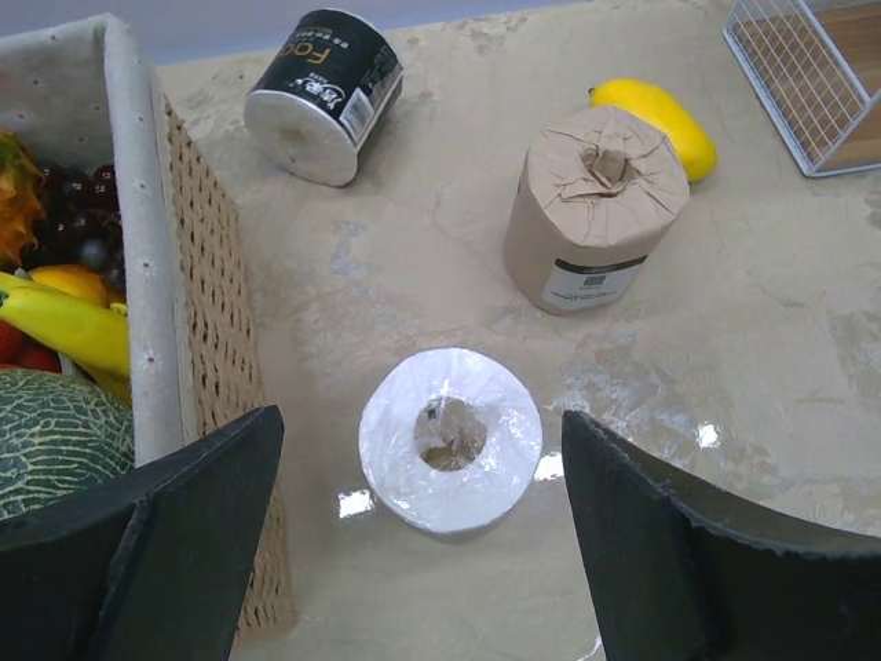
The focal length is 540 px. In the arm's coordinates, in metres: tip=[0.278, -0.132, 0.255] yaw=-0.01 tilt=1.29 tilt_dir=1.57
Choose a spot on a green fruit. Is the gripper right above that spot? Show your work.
Green fruit: at (65, 430)
Going straight down, the gripper lands at: (441, 500)
Offset right in the image ≈ -0.141 m
Offset up in the image ≈ 0.014 m
Image right, in the arm's axes = (cos(yaw), sin(yaw)) = (cos(-0.01), sin(-0.01)) = (1.000, -0.010)
Image up, in the arm's axes = (-sin(yaw), cos(yaw)) = (0.010, 1.000)
Move = offset right · image right + offset up · image up = -0.141 · (1.000, -0.010) + 0.014 · (0.010, 1.000) = (-0.141, 0.015) m
Goal = tip + move = (0.278, -0.132) + (-0.141, 0.015) = (0.137, -0.117) m
Length of the move = √((-0.141)² + 0.015²) = 0.142 m
Lined up (within 0.02 m)? 0.142 ≥ 0.02, so no
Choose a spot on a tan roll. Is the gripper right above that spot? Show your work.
Tan roll: at (603, 182)
Going straight down, the gripper lands at: (441, 500)
Offset right in the image ≈ 0.108 m
Offset up in the image ≈ 0.202 m
Image right, in the arm's axes = (cos(yaw), sin(yaw)) = (cos(-0.01), sin(-0.01)) = (1.000, -0.010)
Image up, in the arm's axes = (-sin(yaw), cos(yaw)) = (0.010, 1.000)
Move = offset right · image right + offset up · image up = 0.108 · (1.000, -0.010) + 0.202 · (0.010, 1.000) = (0.110, 0.201) m
Goal = tip + move = (0.278, -0.132) + (0.110, 0.201) = (0.388, 0.069) m
Length of the move = √(0.110² + 0.201²) = 0.229 m
Lined up (within 0.02 m)? 0.229 ≥ 0.02, so no
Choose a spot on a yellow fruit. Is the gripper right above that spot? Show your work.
Yellow fruit: at (653, 103)
Going straight down, the gripper lands at: (441, 500)
Offset right in the image ≈ 0.174 m
Offset up in the image ≈ 0.321 m
Image right, in the arm's axes = (cos(yaw), sin(yaw)) = (cos(-0.01), sin(-0.01)) = (1.000, -0.010)
Image up, in the arm's axes = (-sin(yaw), cos(yaw)) = (0.010, 1.000)
Move = offset right · image right + offset up · image up = 0.174 · (1.000, -0.010) + 0.321 · (0.010, 1.000) = (0.177, 0.319) m
Goal = tip + move = (0.278, -0.132) + (0.177, 0.319) = (0.455, 0.187) m
Length of the move = √(0.177² + 0.319²) = 0.365 m
Lined up (within 0.02 m)? 0.365 ≥ 0.02, so no
